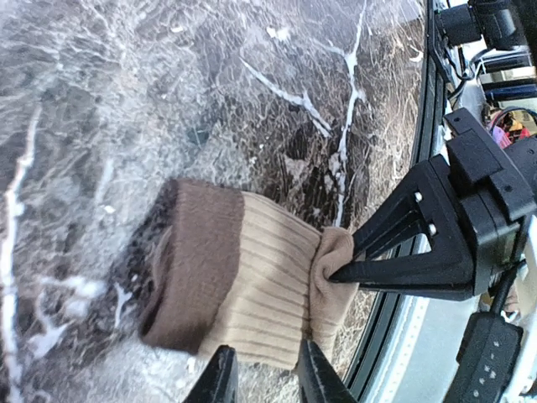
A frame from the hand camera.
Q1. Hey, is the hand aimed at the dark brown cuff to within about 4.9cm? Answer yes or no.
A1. Yes

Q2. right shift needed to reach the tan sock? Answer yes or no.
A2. No

